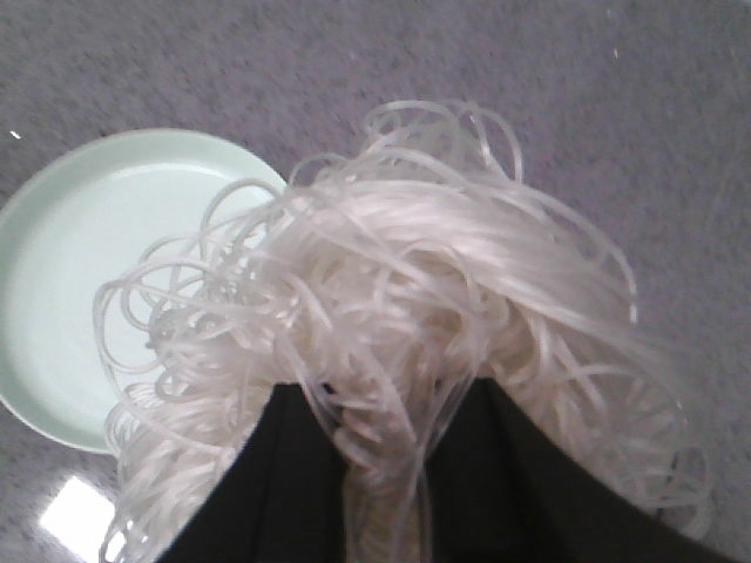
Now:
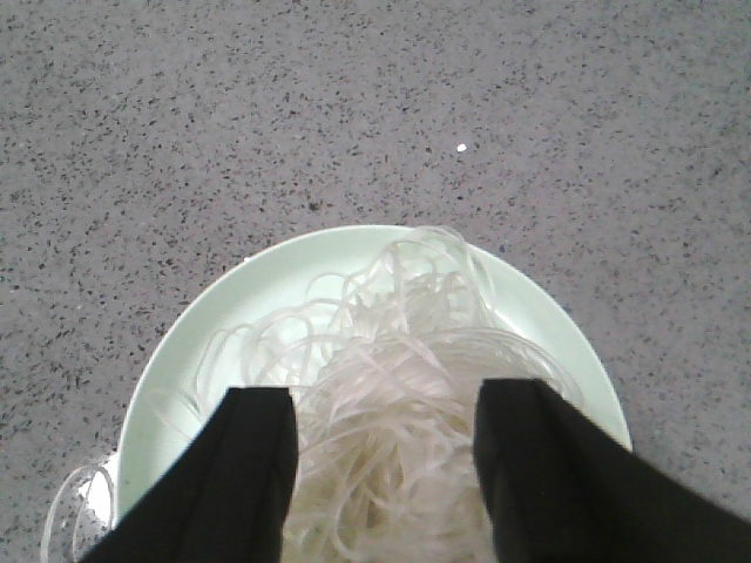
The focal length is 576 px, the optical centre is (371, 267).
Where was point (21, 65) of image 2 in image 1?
out of view
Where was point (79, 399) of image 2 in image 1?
out of view
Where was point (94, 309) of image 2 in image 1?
out of view
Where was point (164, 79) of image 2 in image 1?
out of view
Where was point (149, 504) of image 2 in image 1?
on the gripper
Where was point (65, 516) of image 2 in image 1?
out of view
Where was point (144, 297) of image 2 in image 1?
out of view
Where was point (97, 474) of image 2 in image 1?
out of view
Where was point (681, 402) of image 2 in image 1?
hidden
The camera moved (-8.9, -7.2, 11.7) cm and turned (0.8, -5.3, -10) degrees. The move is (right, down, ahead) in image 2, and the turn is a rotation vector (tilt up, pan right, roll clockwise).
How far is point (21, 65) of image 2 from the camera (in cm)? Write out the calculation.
Match in image 1: out of view, so can't triangulate
Depth by eye: about 30.7 cm
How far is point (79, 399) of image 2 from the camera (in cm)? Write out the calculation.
Match in image 1: out of view, so can't triangulate
Depth by eye: about 23.3 cm
